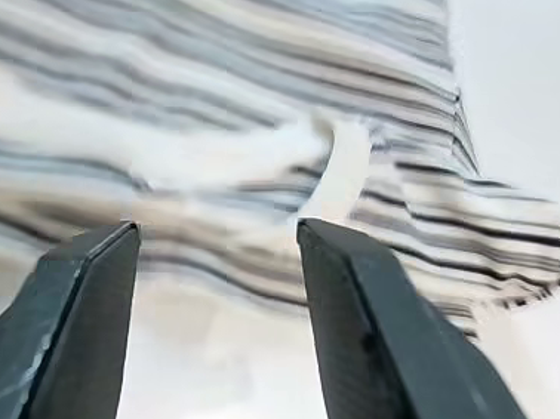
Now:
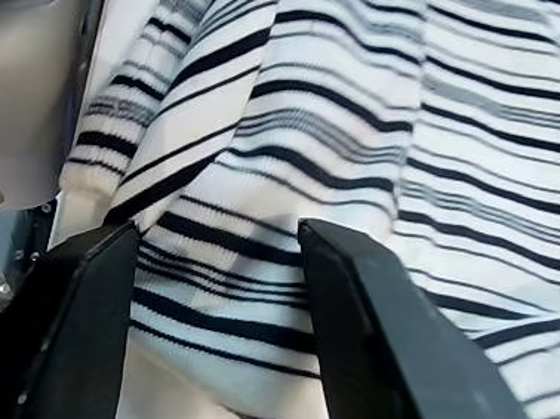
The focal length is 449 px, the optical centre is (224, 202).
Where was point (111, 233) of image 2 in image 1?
on the gripper
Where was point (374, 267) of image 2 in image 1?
on the gripper
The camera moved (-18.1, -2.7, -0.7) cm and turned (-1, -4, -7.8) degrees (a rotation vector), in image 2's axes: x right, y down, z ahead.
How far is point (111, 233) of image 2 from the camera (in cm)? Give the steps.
In image 1: it moves with the camera, so can't triangulate
Estimated depth ≈ 8.6 cm
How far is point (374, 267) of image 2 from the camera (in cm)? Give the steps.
In image 1: it moves with the camera, so can't triangulate
Estimated depth ≈ 7.1 cm
